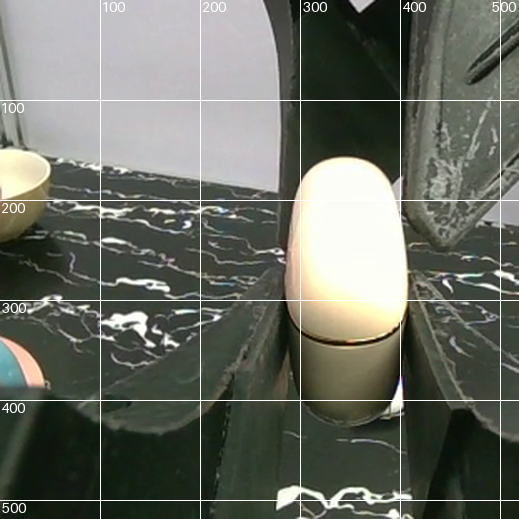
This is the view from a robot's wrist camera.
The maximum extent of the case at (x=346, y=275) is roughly two inches.
